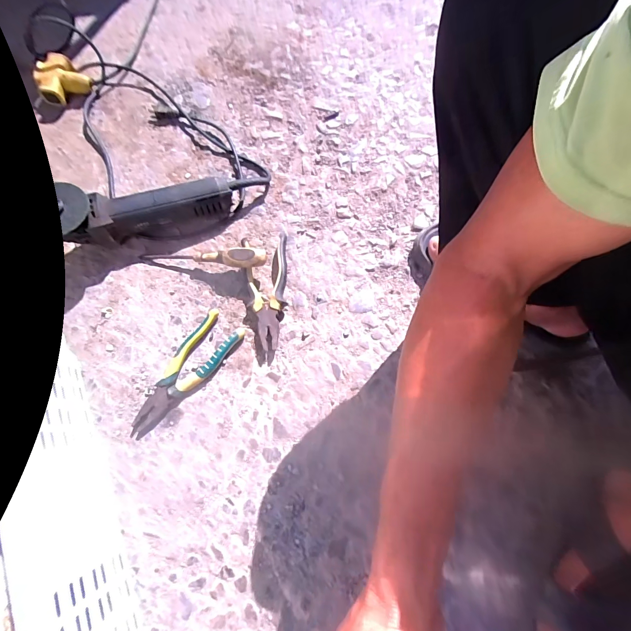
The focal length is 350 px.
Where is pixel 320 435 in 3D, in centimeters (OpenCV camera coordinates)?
(0.7, 17.1, 49.4)

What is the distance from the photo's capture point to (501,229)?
0.23m

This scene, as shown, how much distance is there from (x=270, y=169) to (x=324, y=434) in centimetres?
47.9

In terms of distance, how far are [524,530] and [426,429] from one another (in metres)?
0.36

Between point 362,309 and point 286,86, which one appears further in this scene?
point 286,86

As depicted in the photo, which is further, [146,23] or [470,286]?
[146,23]

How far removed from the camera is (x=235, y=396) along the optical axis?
50.9cm

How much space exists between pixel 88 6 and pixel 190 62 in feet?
1.41

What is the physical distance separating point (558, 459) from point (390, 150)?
58.3cm

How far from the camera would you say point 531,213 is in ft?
0.68

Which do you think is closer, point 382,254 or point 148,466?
point 148,466

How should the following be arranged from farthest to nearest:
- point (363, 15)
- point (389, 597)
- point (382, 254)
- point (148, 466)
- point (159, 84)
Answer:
point (363, 15), point (159, 84), point (382, 254), point (148, 466), point (389, 597)

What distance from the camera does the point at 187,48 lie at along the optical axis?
755 mm

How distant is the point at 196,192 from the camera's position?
0.57 metres

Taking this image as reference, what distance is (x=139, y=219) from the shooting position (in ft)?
1.81

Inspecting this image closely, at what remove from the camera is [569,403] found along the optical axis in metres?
0.51

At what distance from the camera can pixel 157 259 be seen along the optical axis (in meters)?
0.58

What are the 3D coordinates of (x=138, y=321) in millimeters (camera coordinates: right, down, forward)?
(-279, 10, 544)

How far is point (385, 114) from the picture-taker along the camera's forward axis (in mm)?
687

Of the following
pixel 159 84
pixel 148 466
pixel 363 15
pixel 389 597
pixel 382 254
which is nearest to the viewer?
pixel 389 597

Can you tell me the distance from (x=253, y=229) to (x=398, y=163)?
0.30 meters

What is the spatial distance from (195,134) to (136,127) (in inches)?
4.61

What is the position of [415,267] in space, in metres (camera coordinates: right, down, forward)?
(0.170, -0.081, 0.584)
